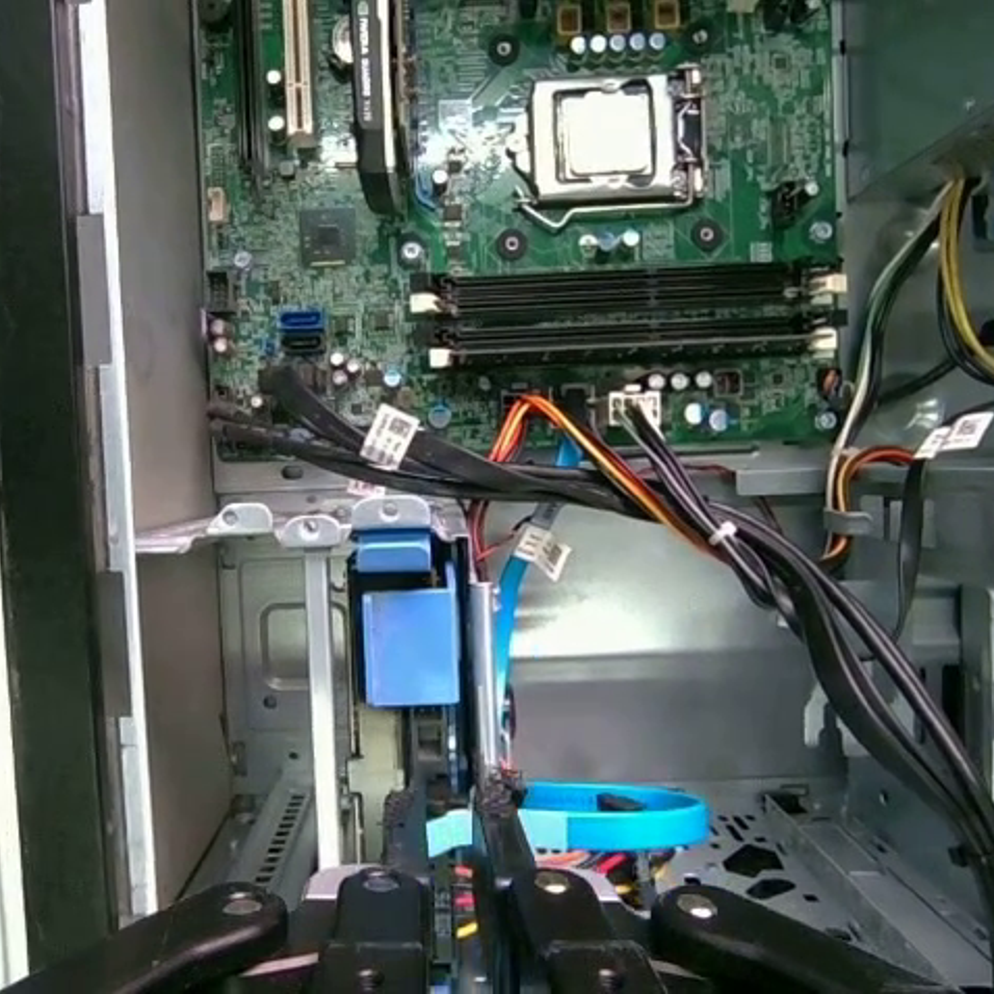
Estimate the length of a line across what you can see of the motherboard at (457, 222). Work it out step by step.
True span ~ 24.3 cm
Endpoints: (206, 222), (836, 222)
Span in pixels = 836 - 206 = 630 px
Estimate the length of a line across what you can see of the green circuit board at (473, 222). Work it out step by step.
True span ~ 24.1 cm
Endpoints: (208, 222), (834, 222)
Span in pixels = 834 - 208 = 626 px
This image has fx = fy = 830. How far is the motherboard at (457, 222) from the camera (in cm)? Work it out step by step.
Depth = focal length * true span / span in pixels = 830 * 24.3 / 630 = 32.0 cm
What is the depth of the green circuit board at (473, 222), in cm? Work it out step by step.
Depth = focal length * true span / span in pixels = 830 * 24.1 / 626 = 32.0 cm
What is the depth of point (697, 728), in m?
0.341
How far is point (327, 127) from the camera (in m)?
0.318
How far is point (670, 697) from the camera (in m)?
0.341
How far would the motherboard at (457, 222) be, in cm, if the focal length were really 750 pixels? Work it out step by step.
Depth = focal length * true span / span in pixels = 750 * 24.3 / 630 = 28.9 cm
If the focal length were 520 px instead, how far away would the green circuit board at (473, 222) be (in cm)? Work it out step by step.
Depth = focal length * true span / span in pixels = 520 * 24.1 / 626 = 20.0 cm
